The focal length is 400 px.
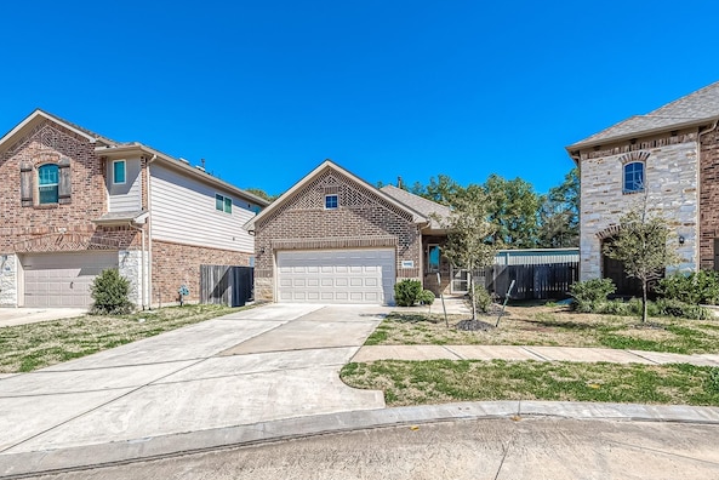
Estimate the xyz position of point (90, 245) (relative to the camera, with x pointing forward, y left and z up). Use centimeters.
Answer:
(1511, 1024, -21)

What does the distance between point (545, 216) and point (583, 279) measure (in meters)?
31.6

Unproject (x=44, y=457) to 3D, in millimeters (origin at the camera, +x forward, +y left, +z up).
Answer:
(3718, 2926, -2019)

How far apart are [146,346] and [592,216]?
608 inches

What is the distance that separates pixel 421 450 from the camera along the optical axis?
3.74 m

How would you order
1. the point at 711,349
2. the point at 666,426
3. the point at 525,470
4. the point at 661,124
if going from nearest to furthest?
1. the point at 525,470
2. the point at 666,426
3. the point at 711,349
4. the point at 661,124

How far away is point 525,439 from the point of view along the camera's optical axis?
3928mm

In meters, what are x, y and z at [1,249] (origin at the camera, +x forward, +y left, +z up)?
(15.98, 14.39, -0.36)

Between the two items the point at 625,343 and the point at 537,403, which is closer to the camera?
the point at 537,403

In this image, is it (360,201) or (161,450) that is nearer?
(161,450)

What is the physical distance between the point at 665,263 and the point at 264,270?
13.0 metres

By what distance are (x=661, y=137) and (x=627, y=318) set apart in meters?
7.02

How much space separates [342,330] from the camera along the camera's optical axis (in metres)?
9.70

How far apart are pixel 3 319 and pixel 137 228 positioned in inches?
189

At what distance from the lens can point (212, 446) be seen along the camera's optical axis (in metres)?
3.92

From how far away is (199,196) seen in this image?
1784 cm

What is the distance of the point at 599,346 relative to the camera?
783 centimetres

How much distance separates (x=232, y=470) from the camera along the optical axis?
3.47 m

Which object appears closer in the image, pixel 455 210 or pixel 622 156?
pixel 455 210

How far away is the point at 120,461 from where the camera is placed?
3.69 metres

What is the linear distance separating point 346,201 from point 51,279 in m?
12.2

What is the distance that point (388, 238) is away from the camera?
15.1 metres

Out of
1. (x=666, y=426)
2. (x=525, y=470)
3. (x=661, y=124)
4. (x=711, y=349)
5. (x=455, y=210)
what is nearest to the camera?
(x=525, y=470)
